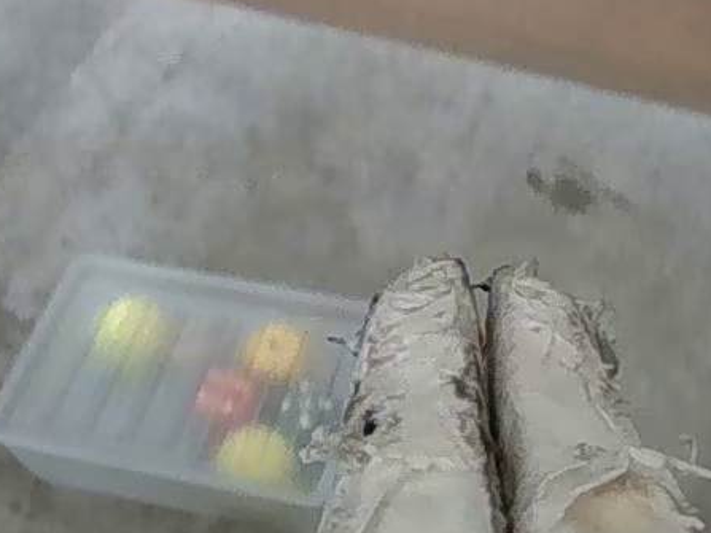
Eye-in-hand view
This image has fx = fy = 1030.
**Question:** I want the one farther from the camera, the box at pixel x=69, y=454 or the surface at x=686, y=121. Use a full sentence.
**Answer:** Seen from the camera, of the box at pixel x=69, y=454 and the surface at x=686, y=121 the further one is the surface at x=686, y=121.

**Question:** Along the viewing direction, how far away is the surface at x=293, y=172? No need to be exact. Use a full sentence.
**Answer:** The surface at x=293, y=172 lies at roughly 102 cm from the camera.

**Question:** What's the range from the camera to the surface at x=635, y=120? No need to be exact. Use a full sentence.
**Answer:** The estimated depth of the surface at x=635, y=120 from the camera is 103 cm.

